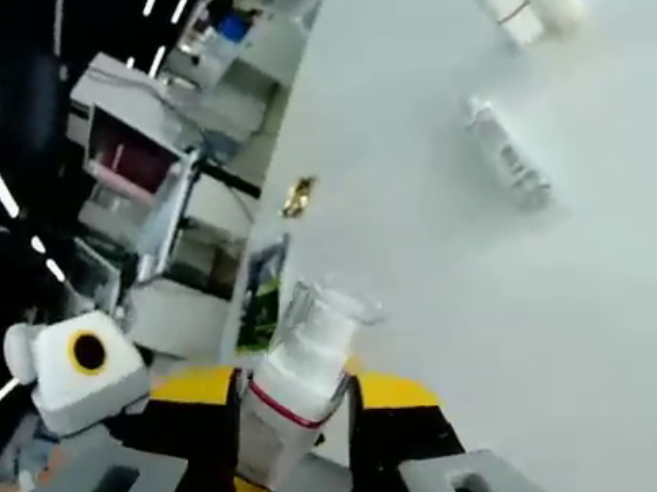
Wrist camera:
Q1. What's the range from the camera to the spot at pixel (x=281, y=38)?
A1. 2.30 m

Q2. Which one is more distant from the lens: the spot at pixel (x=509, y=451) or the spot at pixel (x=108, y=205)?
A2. The spot at pixel (x=108, y=205)

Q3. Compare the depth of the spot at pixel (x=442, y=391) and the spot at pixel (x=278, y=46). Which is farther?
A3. The spot at pixel (x=278, y=46)

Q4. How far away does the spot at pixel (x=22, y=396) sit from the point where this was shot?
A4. 2.45 m

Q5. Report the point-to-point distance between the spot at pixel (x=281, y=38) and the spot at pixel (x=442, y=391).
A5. 2.71 m

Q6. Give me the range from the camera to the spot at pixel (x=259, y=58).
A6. 2.51 m

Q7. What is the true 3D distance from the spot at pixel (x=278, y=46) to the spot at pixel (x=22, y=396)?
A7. 4.50 m

